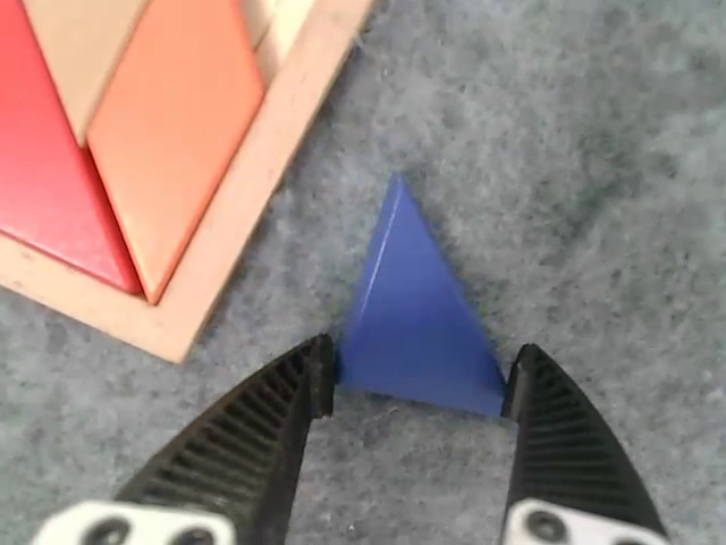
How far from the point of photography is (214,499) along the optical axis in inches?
3.09

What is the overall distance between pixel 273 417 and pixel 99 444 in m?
0.054

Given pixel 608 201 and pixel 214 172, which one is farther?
pixel 608 201

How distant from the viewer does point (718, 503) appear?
5.57 inches

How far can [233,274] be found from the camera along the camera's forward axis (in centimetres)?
11.7

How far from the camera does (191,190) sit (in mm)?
102

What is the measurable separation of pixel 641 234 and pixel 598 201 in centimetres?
1.4

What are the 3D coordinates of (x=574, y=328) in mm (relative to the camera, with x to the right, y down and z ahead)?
(53, 15, 127)

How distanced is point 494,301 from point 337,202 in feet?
0.146

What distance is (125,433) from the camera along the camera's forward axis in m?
0.122

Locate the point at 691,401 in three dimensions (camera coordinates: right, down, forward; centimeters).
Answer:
(8.7, 3.5, 13.5)

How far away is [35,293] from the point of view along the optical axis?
0.104 m

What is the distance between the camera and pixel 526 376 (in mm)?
108

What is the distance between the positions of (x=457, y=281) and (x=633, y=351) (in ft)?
0.163

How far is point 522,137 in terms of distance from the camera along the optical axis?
118 millimetres

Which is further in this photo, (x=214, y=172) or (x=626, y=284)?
(x=626, y=284)

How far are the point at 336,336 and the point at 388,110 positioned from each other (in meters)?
0.053

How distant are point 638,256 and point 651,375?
0.032 m

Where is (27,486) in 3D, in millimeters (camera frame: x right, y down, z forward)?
(-78, 52, 122)

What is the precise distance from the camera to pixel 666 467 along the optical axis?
13.7 centimetres
